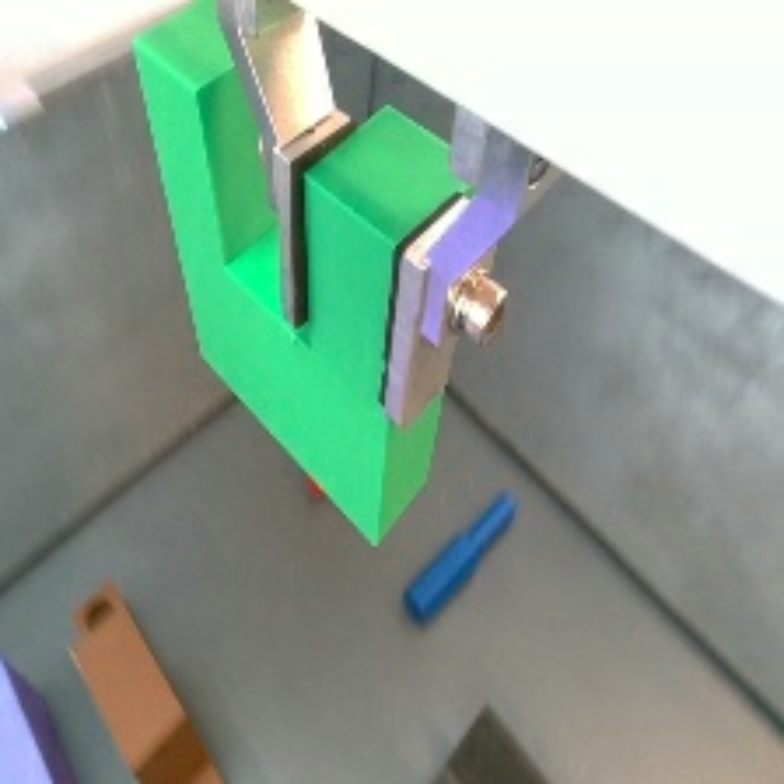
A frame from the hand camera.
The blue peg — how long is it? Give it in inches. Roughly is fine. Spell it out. four inches
